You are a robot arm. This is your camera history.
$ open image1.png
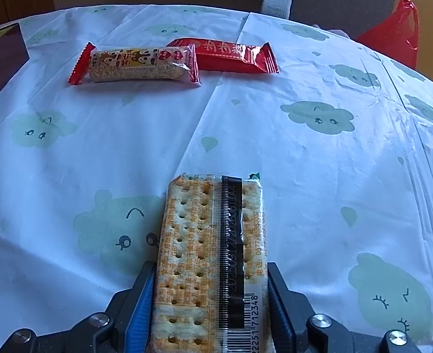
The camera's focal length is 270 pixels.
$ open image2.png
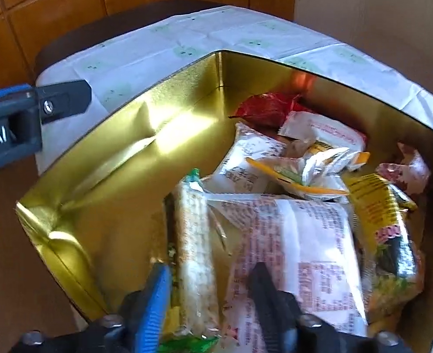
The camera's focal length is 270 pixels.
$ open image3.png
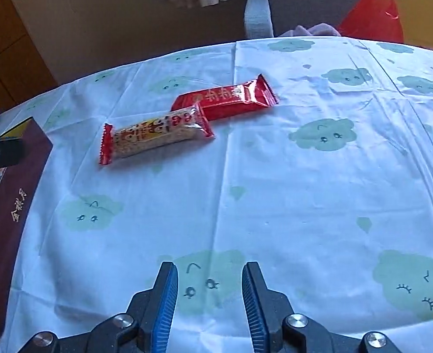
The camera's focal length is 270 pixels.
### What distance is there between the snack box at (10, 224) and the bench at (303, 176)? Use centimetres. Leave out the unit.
28.4

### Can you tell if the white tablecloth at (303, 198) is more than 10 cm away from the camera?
yes

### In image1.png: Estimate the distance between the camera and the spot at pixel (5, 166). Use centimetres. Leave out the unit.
15.1

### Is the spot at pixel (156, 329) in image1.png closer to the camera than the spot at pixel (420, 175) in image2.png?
yes

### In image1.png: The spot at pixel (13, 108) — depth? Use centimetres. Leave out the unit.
19.6

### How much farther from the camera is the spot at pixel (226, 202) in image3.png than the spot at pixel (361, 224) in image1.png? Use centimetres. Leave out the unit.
6.2

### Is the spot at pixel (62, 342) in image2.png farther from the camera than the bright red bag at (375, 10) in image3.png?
no

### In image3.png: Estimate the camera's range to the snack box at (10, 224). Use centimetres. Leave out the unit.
21.1

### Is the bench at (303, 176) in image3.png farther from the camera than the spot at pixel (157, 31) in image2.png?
no

